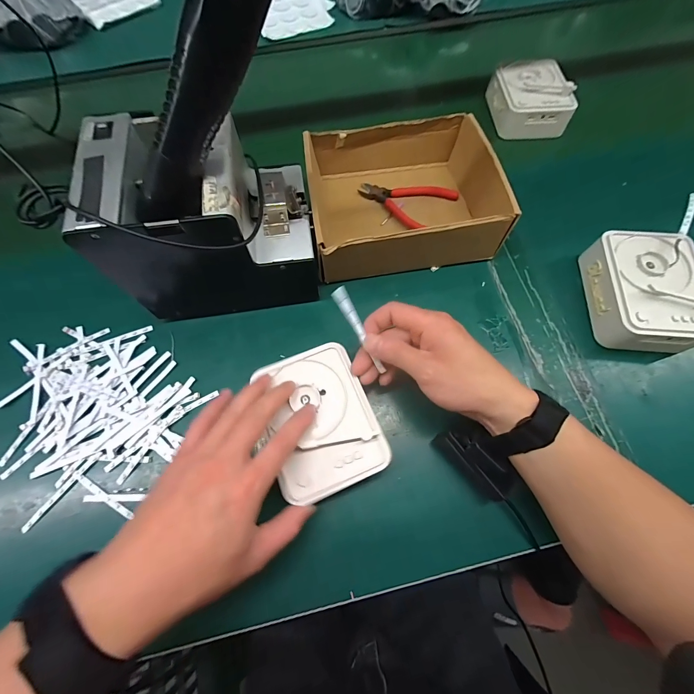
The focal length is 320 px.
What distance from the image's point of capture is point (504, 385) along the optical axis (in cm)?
24.5

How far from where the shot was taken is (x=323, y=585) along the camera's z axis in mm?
284

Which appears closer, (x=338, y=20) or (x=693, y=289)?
(x=693, y=289)

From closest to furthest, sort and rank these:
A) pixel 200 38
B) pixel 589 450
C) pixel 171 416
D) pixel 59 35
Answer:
pixel 200 38
pixel 589 450
pixel 171 416
pixel 59 35

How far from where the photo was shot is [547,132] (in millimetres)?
475

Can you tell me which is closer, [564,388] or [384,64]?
[564,388]

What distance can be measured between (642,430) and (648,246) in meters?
0.20

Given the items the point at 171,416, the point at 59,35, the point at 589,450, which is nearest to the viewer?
the point at 589,450

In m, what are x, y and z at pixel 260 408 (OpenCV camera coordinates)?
(-0.068, 0.048, 0.252)

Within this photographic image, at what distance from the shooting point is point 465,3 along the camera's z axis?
58.9 cm

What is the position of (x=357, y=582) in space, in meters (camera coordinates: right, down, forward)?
(0.009, 0.214, 0.292)

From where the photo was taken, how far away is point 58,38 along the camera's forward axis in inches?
23.22

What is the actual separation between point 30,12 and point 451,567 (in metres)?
1.05

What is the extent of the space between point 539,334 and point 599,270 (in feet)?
0.31

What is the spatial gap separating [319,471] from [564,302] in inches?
13.10

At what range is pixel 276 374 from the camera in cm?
30.0

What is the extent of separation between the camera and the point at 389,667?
319 mm

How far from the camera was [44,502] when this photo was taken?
1.007 feet

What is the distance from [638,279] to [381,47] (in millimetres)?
679

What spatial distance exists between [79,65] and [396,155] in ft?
2.29

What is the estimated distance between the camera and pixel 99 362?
1.143 feet

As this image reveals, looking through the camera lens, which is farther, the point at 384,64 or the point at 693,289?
the point at 384,64

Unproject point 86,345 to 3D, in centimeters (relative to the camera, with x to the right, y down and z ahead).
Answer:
(-29.0, -0.2, 35.7)
